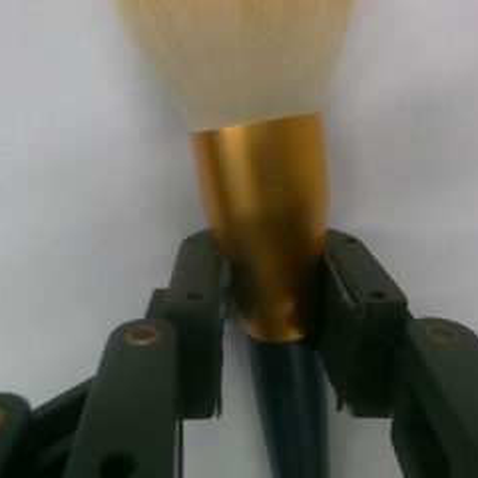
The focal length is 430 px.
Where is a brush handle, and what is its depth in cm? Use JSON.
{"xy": [289, 387], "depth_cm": 8.5}
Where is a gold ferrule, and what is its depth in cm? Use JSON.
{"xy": [259, 158], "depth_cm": 7.2}
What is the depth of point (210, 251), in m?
0.083
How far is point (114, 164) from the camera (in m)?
0.102
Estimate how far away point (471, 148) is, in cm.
10.2
